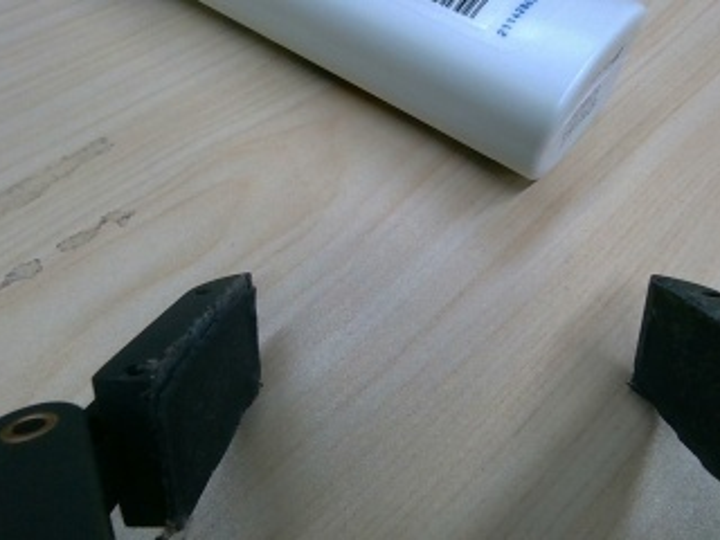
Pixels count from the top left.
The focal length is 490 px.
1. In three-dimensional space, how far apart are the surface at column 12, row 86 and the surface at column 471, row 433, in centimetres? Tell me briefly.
~16.6 cm
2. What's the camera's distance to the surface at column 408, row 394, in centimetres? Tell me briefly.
I'd estimate 10.3 cm.
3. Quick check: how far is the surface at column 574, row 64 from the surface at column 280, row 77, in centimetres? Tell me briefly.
I get 8.8 cm.
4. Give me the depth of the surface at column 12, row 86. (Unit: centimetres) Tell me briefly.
The surface at column 12, row 86 sits about 15.7 cm away.
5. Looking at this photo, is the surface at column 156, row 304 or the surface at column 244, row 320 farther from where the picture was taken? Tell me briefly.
The surface at column 156, row 304 is further.
